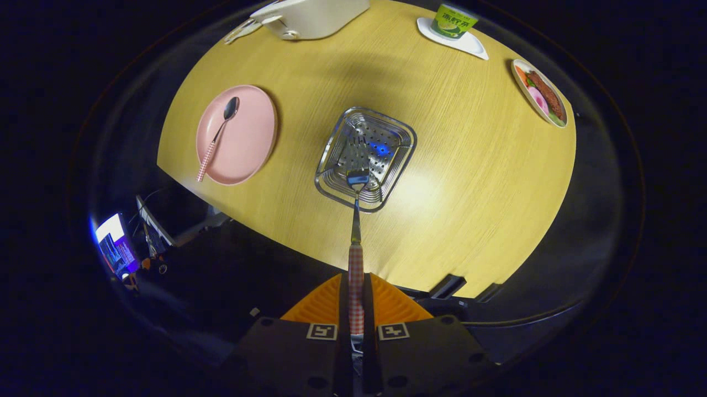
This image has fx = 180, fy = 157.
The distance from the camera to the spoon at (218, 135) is 0.25 m.
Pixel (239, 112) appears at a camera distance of 0.24 m.
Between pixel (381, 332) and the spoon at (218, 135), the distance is 0.42 m.
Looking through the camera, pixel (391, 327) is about 0.06 m away.
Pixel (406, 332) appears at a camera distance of 0.06 m.
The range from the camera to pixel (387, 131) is 0.23 m.
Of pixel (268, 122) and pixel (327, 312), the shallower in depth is pixel (327, 312).
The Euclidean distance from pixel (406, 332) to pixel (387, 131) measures 0.25 m.
